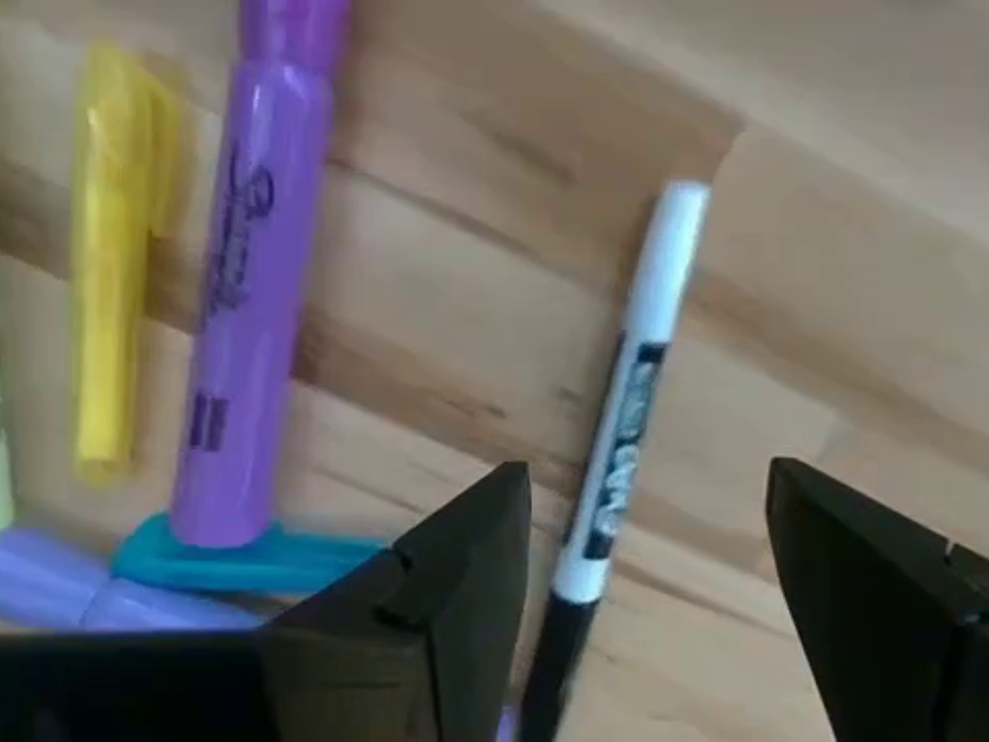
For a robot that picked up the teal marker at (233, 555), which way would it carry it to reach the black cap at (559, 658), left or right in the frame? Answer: right
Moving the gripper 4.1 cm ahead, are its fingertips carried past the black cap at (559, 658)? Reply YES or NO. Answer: YES.
